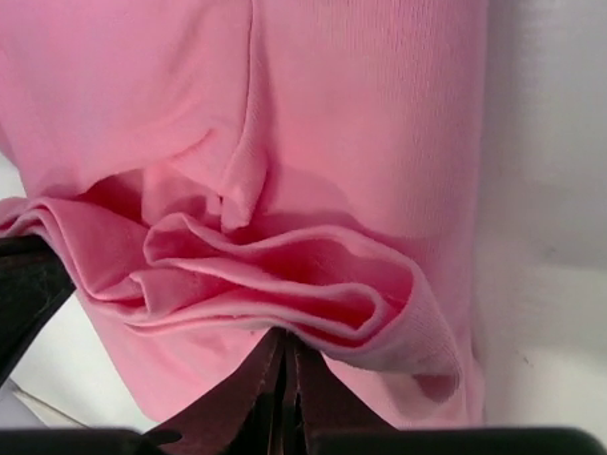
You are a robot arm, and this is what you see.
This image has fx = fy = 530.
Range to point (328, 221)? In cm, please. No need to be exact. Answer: roughly 13 cm
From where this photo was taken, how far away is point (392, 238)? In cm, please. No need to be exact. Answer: roughly 13 cm
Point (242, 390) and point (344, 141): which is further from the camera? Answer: point (344, 141)
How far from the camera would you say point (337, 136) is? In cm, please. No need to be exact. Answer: roughly 12 cm
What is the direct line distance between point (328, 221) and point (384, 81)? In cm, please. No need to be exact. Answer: roughly 4 cm
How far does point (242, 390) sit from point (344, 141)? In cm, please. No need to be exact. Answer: roughly 6 cm
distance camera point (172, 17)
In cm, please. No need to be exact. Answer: roughly 12 cm
